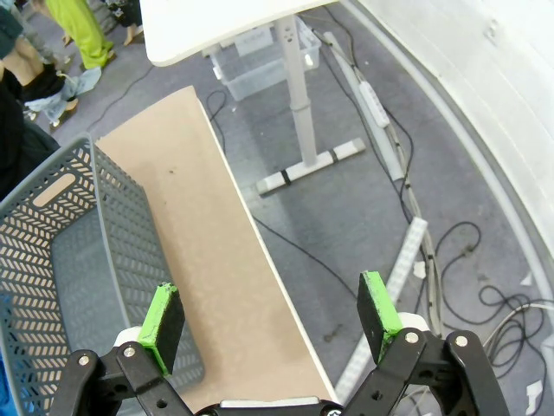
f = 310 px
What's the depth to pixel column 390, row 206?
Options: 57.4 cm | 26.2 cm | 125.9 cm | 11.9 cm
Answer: 125.9 cm
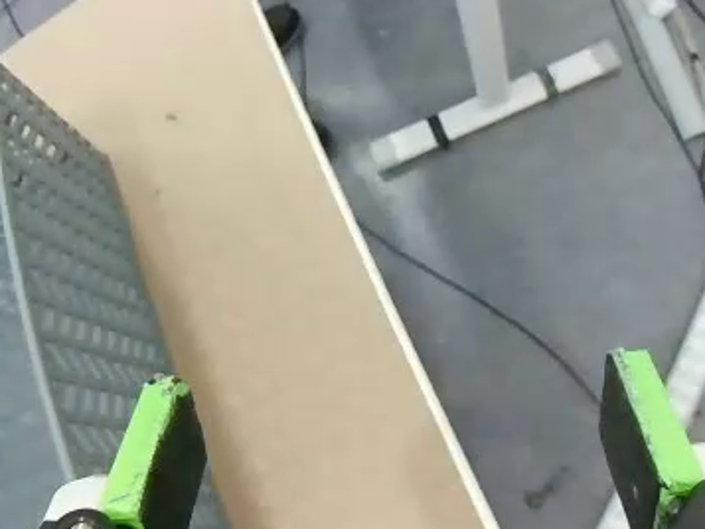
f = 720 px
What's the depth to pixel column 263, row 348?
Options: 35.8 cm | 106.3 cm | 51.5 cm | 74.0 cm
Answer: 35.8 cm
